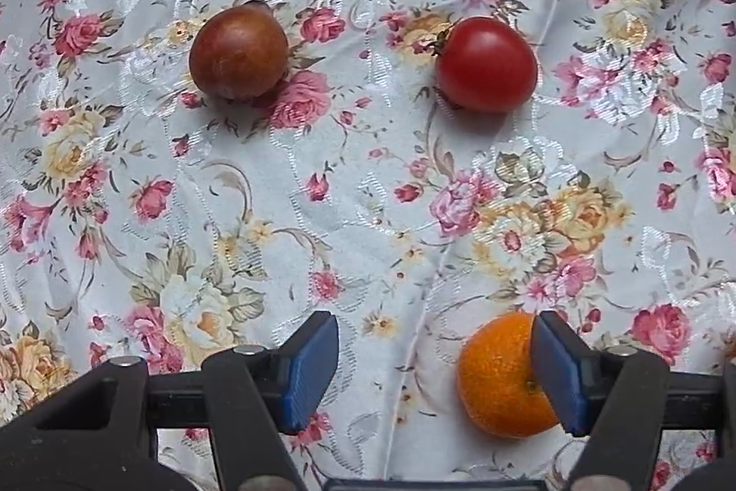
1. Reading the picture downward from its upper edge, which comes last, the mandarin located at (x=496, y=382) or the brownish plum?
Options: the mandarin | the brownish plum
the mandarin
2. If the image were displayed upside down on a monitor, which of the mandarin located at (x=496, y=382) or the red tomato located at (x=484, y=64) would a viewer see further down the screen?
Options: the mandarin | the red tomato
the red tomato
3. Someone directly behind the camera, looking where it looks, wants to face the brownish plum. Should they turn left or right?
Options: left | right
left
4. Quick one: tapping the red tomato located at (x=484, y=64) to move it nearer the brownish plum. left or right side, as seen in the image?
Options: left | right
right
